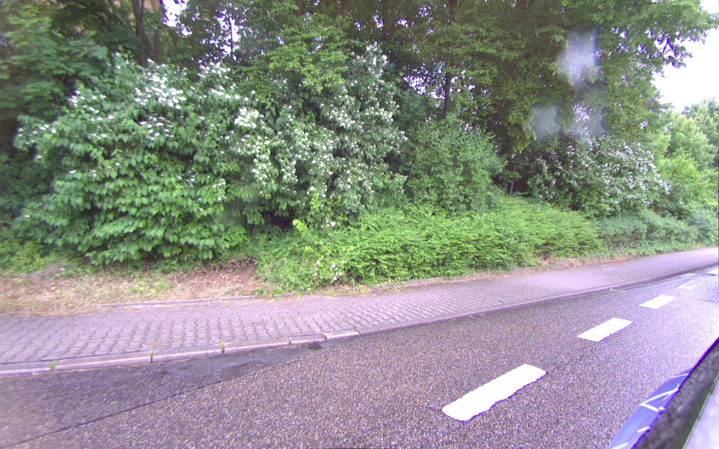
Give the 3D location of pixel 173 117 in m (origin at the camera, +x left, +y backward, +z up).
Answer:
(2.74, -5.61, 1.49)

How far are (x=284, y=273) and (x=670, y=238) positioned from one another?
16954 mm

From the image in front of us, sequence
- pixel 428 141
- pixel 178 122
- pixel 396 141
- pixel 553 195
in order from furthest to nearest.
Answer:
pixel 553 195, pixel 428 141, pixel 396 141, pixel 178 122

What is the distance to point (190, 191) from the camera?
6.19 m

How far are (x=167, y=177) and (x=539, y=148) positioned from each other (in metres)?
12.7

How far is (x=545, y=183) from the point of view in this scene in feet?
42.3

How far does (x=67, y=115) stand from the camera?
17.2ft

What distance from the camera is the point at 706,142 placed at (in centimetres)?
2964

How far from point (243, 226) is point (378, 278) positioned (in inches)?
111

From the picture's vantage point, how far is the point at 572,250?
1109 centimetres

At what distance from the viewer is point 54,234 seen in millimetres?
6144

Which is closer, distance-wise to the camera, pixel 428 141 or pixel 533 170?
pixel 428 141

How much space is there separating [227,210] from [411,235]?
363cm

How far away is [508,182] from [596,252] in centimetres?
479

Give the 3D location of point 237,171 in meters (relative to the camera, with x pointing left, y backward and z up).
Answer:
(2.12, -6.74, 0.86)

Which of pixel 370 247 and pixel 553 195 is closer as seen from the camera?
pixel 370 247

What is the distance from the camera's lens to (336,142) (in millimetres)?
7596

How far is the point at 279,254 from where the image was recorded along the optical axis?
22.9ft

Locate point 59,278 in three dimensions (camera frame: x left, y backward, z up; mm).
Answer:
(4794, -6034, -915)

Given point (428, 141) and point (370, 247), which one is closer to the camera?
point (370, 247)

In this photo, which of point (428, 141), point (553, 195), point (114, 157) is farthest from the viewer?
point (553, 195)

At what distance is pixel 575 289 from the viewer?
748cm

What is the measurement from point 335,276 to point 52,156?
4928 mm
